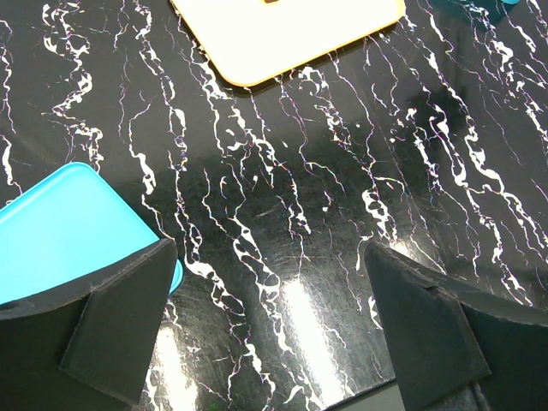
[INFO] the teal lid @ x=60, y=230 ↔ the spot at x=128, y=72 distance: 213 mm
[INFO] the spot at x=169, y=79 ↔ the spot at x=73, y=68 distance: 119 mm
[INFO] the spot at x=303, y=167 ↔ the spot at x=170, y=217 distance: 167 mm
